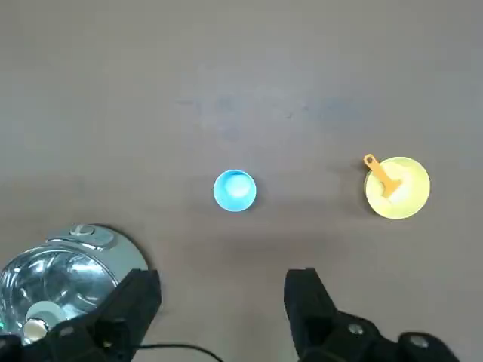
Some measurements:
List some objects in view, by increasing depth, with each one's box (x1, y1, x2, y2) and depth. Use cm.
1. yellow bowl: [365, 157, 430, 219]; 57.2 cm
2. orange spatula: [364, 154, 402, 198]; 57.4 cm
3. blue cup: [214, 170, 257, 212]; 60.1 cm

